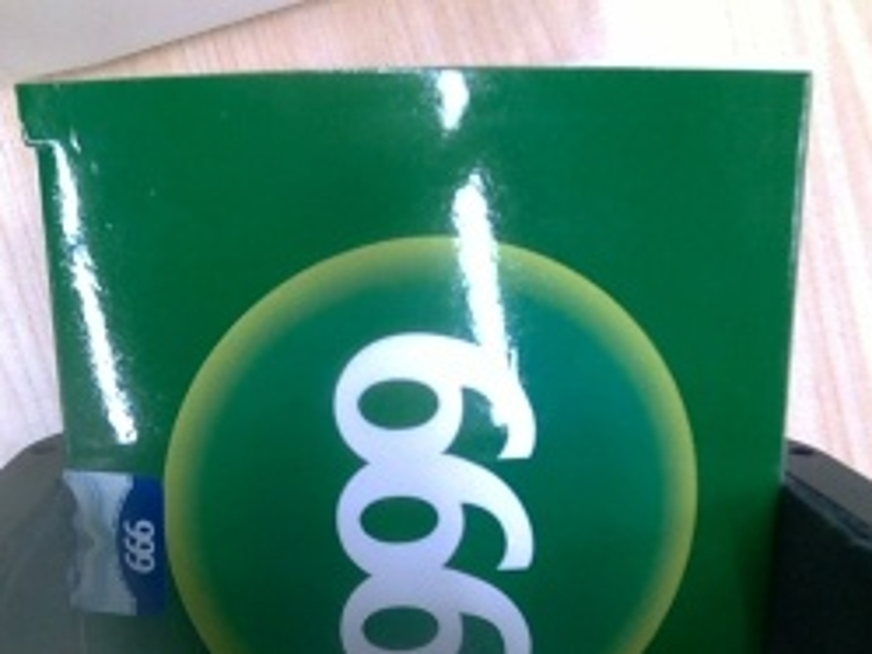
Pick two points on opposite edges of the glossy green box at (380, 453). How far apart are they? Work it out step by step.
Real span ~ 7.4 cm
Edges: (70, 455), (777, 451)
Span in the image = sqrt((777 - 70)**2 + (455 - 451)**2) = 707 px
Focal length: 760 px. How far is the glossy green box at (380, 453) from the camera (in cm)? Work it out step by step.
Depth = focal length * real span / span in the image = 760 * 7.4 / 707 = 8.0 cm
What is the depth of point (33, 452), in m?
0.090
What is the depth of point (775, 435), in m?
0.078
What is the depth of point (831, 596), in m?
0.073
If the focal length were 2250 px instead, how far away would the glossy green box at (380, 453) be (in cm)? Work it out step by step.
Depth = focal length * real span / span in the image = 2250 * 7.4 / 707 = 23.6 cm
